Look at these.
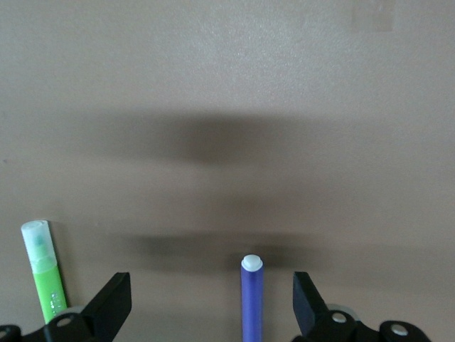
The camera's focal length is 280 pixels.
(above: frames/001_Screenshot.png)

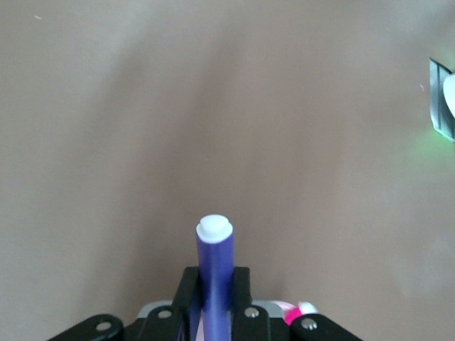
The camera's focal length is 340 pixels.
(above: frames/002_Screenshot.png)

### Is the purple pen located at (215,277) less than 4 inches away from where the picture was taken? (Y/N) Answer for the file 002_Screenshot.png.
N.

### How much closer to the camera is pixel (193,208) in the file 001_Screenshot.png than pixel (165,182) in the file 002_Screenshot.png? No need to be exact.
7 inches.

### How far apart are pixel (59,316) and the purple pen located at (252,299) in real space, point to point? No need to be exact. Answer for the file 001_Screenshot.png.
5 inches.

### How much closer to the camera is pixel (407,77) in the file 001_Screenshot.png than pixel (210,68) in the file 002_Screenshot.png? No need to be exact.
12 inches.

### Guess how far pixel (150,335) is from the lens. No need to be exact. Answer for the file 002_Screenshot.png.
4 inches.

